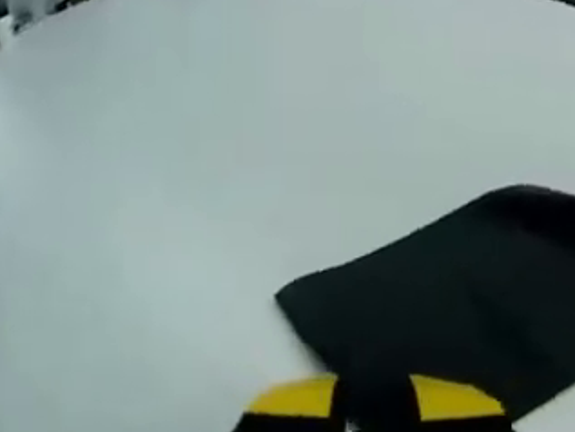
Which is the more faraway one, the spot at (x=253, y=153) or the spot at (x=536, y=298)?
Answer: The spot at (x=253, y=153)
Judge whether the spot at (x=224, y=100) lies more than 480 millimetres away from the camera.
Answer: No
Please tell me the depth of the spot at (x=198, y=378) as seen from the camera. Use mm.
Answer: Around 131 millimetres
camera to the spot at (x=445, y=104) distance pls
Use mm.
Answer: Around 261 millimetres
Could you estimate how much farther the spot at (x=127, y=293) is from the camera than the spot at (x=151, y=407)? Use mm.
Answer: Around 40 millimetres
